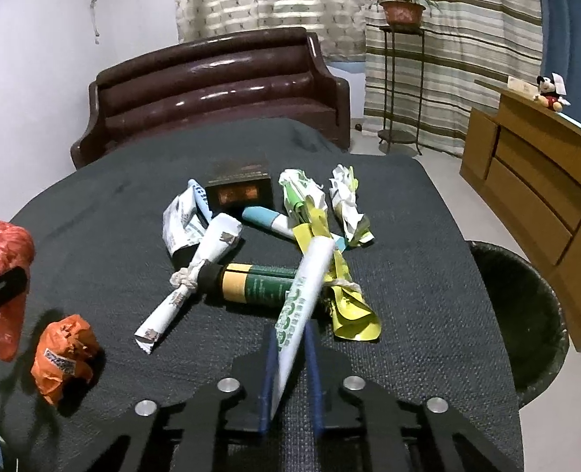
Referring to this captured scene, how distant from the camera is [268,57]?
1.76m

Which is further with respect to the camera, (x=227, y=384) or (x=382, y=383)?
(x=382, y=383)

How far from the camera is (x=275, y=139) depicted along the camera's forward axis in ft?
1.49

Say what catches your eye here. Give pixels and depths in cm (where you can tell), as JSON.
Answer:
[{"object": "black trash bin", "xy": [515, 313], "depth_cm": 27.6}, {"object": "wooden cabinet", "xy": [551, 189]}, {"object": "green bottle", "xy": [260, 284], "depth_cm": 14.5}, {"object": "knotted white wrapper", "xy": [193, 278], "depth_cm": 16.2}, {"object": "dark box", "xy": [240, 189], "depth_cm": 21.4}, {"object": "orange crumpled wrapper", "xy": [63, 353]}]

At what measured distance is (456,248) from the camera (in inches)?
7.02

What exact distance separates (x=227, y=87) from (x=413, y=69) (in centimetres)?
134.6

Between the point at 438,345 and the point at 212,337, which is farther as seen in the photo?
the point at 212,337

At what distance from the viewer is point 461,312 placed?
136 millimetres

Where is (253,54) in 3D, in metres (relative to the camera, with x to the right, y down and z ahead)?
(-0.281, -1.419, 1.743)

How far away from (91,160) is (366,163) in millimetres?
1815

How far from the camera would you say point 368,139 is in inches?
79.83

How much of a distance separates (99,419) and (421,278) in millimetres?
216

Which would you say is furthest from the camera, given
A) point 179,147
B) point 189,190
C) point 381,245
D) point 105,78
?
point 105,78

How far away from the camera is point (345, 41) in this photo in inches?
68.74

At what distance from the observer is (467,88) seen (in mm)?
1376

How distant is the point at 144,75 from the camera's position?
62.81 inches

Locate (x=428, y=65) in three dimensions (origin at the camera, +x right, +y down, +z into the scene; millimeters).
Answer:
(969, -1251, 1477)

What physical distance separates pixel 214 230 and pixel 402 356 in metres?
0.15
